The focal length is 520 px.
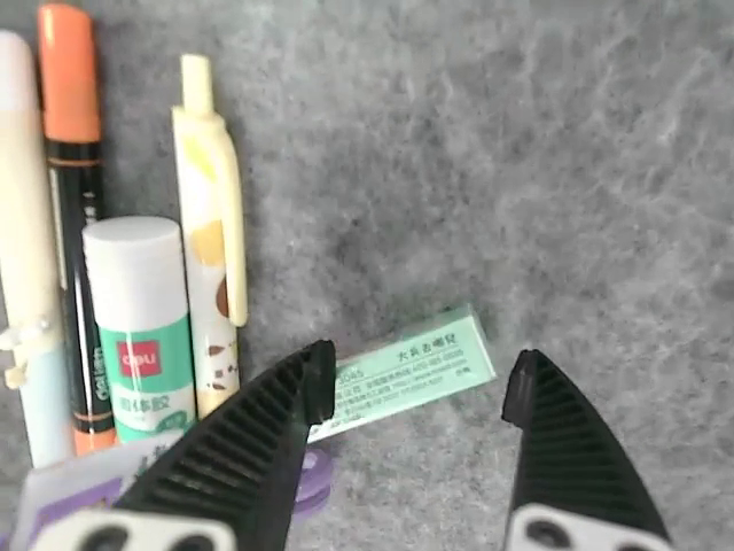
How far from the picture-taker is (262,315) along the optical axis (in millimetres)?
133

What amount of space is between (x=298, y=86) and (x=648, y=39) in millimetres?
74

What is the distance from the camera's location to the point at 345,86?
112mm

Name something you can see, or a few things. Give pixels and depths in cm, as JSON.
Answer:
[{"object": "green packet", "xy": [424, 355], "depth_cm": 12.9}, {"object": "white pen", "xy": [24, 230], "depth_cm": 11.8}, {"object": "orange marker", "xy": [70, 114], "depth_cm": 10.8}, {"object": "yellow pen", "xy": [211, 230], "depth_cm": 11.4}, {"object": "glue stick", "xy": [138, 334], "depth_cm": 11.4}]

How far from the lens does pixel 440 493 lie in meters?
0.15

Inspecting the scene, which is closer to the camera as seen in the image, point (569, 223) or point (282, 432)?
point (282, 432)

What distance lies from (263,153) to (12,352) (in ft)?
0.29

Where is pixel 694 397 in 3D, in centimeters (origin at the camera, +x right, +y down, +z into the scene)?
(8.4, 3.2, 13.8)

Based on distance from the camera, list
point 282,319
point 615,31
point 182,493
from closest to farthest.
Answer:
point 182,493 → point 615,31 → point 282,319

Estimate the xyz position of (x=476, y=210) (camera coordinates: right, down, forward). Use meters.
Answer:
(0.023, -0.015, 0.121)

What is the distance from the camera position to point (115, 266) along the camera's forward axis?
110 mm

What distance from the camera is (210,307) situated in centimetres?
12.1

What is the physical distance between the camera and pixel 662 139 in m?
0.11

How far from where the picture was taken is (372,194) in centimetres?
12.0

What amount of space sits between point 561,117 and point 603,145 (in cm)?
1.2

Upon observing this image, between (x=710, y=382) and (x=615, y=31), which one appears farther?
(x=710, y=382)

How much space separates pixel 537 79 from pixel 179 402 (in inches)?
4.31

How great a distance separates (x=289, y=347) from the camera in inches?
5.35
